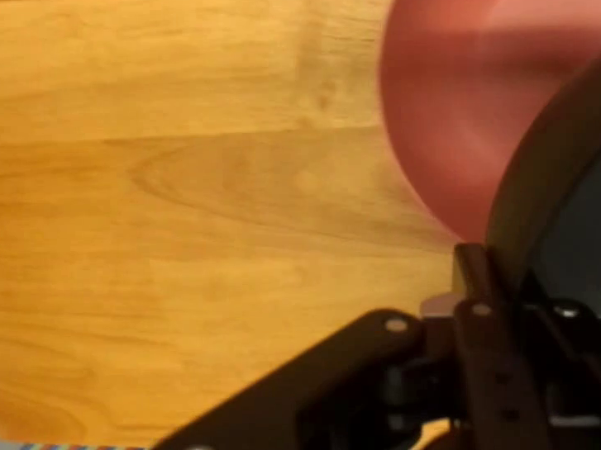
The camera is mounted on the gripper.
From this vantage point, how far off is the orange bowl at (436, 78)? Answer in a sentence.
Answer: Looking through the camera, the orange bowl at (436, 78) is about 0.289 metres away.
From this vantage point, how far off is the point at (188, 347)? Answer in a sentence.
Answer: Looking through the camera, the point at (188, 347) is about 0.406 metres away.
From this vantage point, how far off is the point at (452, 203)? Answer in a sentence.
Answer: Looking through the camera, the point at (452, 203) is about 0.291 metres away.
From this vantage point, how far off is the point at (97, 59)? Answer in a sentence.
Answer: Looking through the camera, the point at (97, 59) is about 0.348 metres away.
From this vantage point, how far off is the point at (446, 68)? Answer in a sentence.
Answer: Looking through the camera, the point at (446, 68) is about 0.289 metres away.
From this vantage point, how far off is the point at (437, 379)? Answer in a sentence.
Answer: Looking through the camera, the point at (437, 379) is about 0.120 metres away.
